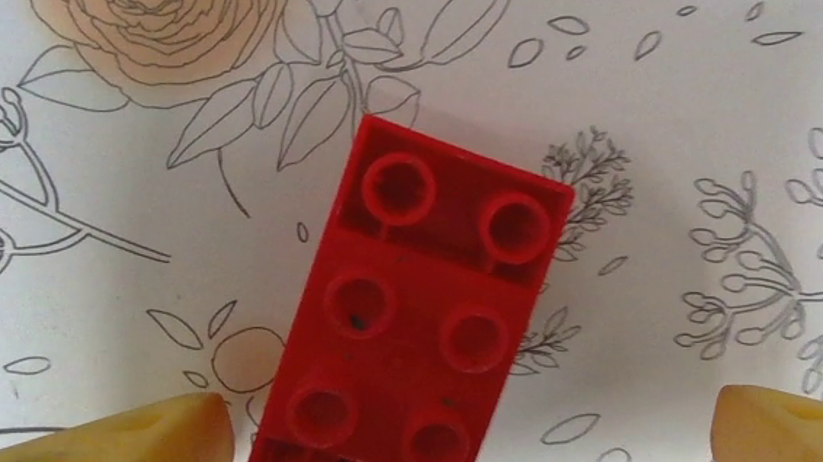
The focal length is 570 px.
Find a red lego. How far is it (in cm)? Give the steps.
Pixel: (441, 236)
Opposite edges: (295, 323), (498, 392)
Size in pixels = sqrt((498 - 295)^2 + (392 - 323)^2) = 214 px
True size: about 3.0 cm
Distance from the camera = focal length * true size / size in pixels = 570 * 3.0 / 214 = 8.0 cm
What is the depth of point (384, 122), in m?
0.076
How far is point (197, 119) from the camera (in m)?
0.091
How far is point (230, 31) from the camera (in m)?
0.090
